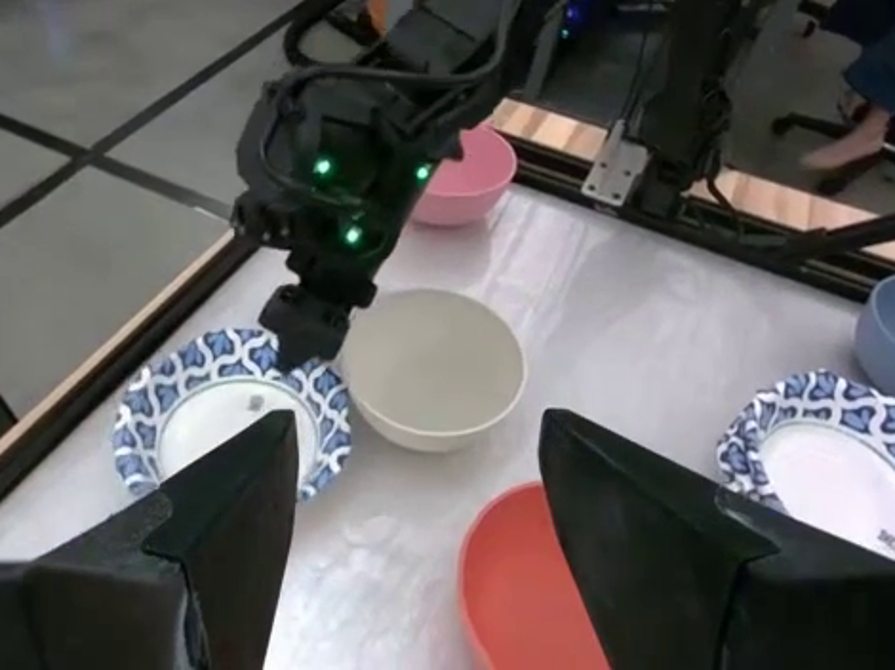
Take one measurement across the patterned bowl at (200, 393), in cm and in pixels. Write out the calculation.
True size ≈ 19.1 cm
Opposite edges: (119, 409), (348, 417)
Size in the image = √((348 − 119)² + (417 − 409)²) = 229 px
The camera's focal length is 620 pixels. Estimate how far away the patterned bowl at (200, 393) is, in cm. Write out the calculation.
Depth = focal length × true size ÷ size in the image = 620 × 19.1 ÷ 229 = 51.7 cm
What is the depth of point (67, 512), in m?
0.483
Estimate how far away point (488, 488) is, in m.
0.522
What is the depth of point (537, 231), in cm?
75.6
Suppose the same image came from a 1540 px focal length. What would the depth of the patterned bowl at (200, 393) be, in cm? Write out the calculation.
Depth = focal length × true size ÷ size in the image = 1540 × 19.1 ÷ 229 = 128.4 cm
